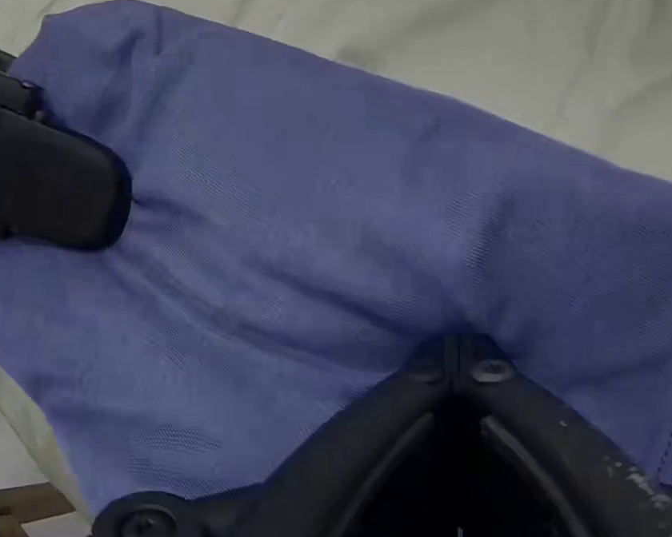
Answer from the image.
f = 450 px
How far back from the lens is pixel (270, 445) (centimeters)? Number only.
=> 12.8
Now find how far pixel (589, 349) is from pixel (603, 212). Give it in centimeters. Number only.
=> 3.4
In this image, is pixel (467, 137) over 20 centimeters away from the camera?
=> Nope
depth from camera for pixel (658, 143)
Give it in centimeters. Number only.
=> 11.0
